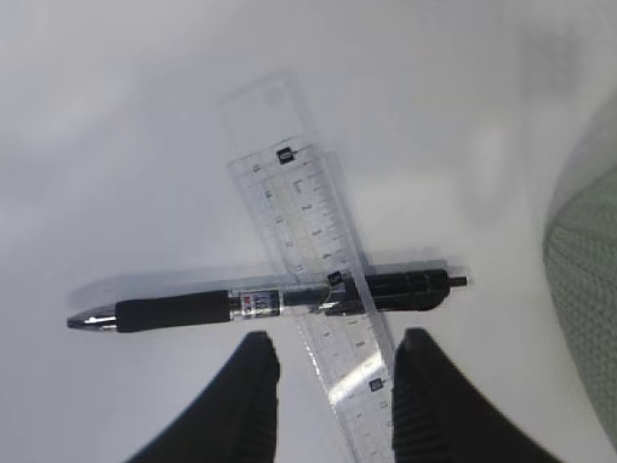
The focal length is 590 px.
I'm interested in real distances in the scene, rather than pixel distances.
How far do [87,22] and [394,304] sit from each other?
0.146 m

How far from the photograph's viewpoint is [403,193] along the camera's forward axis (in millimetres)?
229

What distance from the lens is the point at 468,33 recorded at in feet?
0.732

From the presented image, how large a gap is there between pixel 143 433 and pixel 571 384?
18.0 cm

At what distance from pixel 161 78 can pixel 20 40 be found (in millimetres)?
44

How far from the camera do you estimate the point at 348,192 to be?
0.225 metres

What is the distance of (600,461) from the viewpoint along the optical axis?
270 mm

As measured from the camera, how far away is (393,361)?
0.240 m

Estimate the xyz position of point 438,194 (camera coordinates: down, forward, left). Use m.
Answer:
(-0.015, 0.232, -0.051)

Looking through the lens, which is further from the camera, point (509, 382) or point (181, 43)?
point (509, 382)

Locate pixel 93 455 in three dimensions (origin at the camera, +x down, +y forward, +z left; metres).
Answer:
(0.082, 0.226, 0.078)

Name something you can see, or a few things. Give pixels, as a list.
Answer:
- short clear plastic ruler (314, 320)

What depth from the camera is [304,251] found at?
224 millimetres

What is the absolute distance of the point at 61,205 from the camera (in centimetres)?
20.8

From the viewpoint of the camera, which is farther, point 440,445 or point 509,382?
point 509,382

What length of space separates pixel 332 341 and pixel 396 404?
12.2 centimetres

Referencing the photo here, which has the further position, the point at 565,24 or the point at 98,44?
the point at 565,24

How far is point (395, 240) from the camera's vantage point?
0.232 metres
